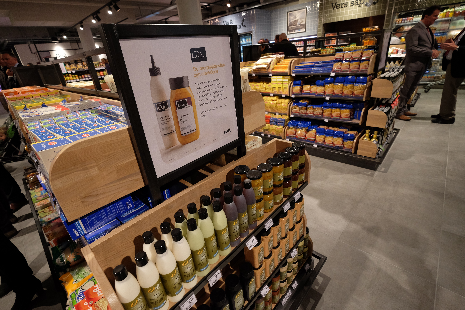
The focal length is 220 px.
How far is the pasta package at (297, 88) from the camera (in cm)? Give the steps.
Endpoints: (297, 80), (297, 94)
Actual size ≈ 20.3 cm
Size in the image = 94 - 80 = 14 px
Distance = focal length · actual size / size in the image = 220 · 20.3 / 14 = 319.0 cm
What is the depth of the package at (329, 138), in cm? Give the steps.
Endpoints: (329, 129), (328, 145)
Actual size ≈ 22.1 cm
Size in the image = √((329 - 328)² + (145 - 129)²) = 16 px
Distance = focal length · actual size / size in the image = 220 · 22.1 / 16 = 303.9 cm
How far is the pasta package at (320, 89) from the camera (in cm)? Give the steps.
Endpoints: (320, 80), (320, 95)
Actual size ≈ 20.5 cm
Size in the image = 95 - 80 = 15 px
Distance = focal length · actual size / size in the image = 220 · 20.5 / 15 = 300.7 cm
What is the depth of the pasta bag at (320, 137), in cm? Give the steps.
Endpoints: (320, 127), (319, 144)
Actual size ≈ 23.2 cm
Size in the image = √((320 - 319)² + (144 - 127)²) = 17 px
Distance = focal length · actual size / size in the image = 220 · 23.2 / 17 = 300.2 cm
